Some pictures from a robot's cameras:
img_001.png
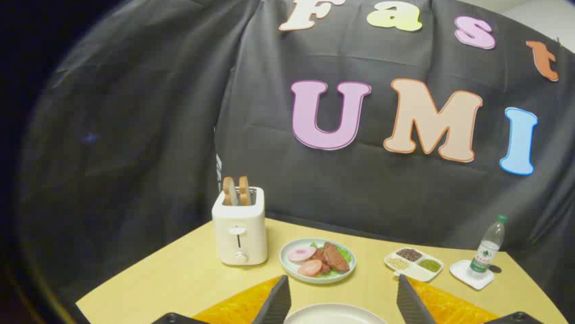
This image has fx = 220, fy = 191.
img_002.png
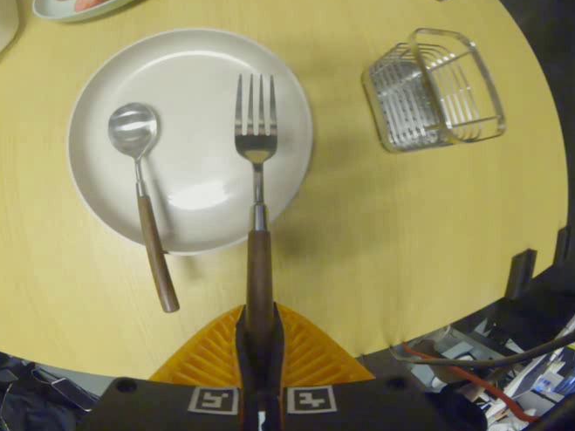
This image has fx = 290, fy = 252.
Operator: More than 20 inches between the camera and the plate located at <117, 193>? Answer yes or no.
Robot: no
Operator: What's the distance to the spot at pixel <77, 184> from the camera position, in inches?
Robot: roughly 7.5 inches
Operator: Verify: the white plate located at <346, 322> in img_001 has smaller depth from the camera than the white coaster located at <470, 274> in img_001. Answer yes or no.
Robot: yes
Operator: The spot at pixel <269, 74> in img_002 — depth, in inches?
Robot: roughly 8.7 inches
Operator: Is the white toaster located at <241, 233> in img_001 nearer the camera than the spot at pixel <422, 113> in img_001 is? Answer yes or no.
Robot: yes
